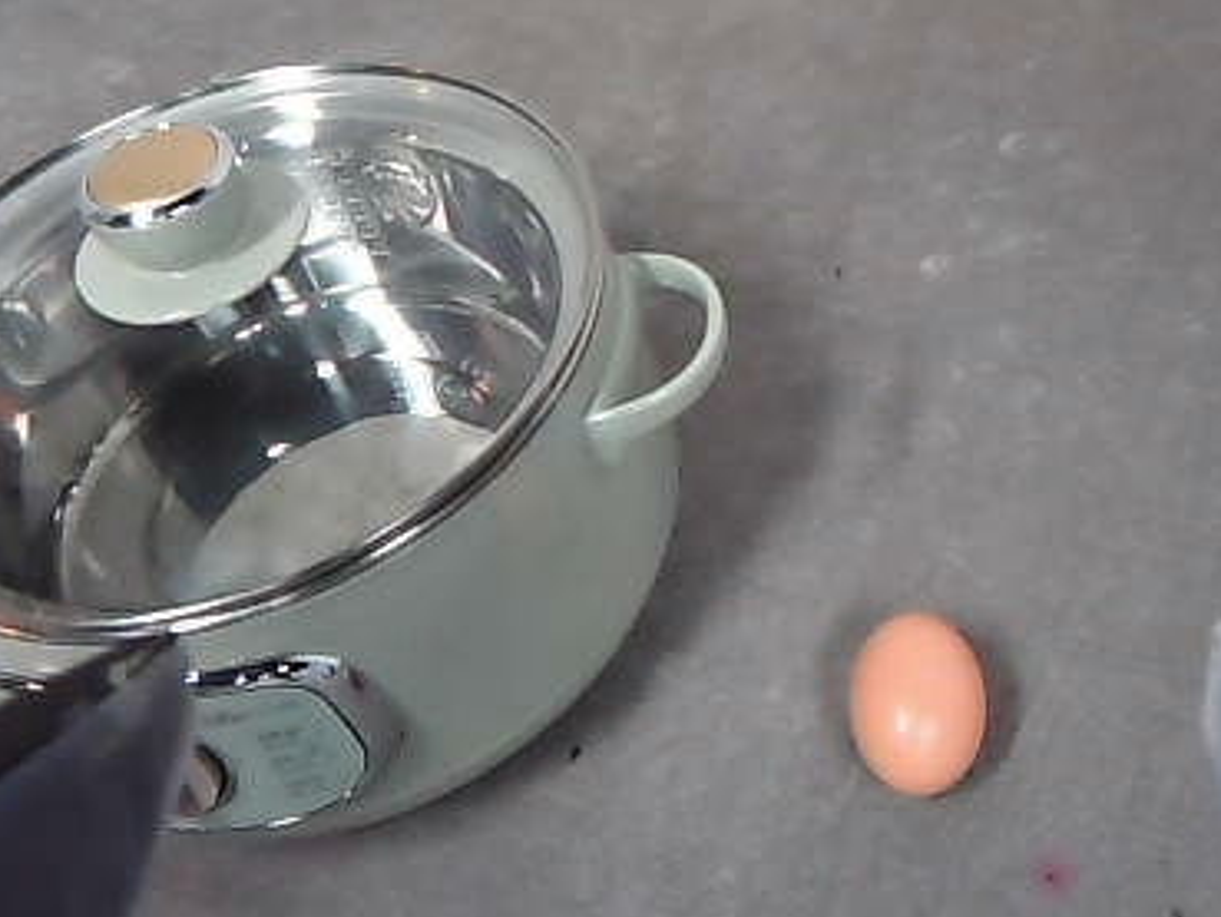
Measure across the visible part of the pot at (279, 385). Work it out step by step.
True size ≈ 24.5 cm
Opposite edges: (47, 159), (551, 720)
Size in pixels = sqrt((551 - 47)^2 + (720 - 159)^2) = 754 px
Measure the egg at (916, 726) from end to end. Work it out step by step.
True size ≈ 5.4 cm
Opposite edges: (916, 614), (916, 792)
Size in pixels = 792 - 614 = 178 px
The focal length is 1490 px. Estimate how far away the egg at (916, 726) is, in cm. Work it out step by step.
Depth = focal length * true size / size in pixels = 1490 * 5.4 / 178 = 45.2 cm
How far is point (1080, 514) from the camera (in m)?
0.53
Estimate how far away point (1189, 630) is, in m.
0.49
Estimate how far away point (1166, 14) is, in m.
0.70
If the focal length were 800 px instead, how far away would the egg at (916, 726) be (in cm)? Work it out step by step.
Depth = focal length * true size / size in pixels = 800 * 5.4 / 178 = 24.3 cm
